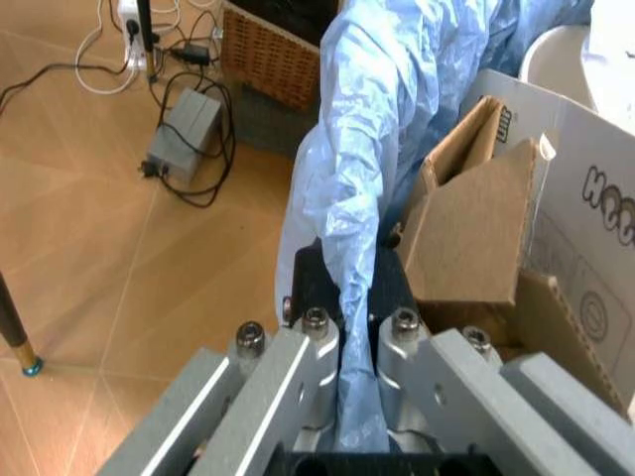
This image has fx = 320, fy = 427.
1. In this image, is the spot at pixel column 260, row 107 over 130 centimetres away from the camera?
no
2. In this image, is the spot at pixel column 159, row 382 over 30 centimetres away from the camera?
yes
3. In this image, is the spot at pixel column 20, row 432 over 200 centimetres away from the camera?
no
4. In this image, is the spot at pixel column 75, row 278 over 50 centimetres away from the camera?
yes
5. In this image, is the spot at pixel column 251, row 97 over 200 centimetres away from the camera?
no
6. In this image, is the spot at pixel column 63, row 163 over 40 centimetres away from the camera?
yes
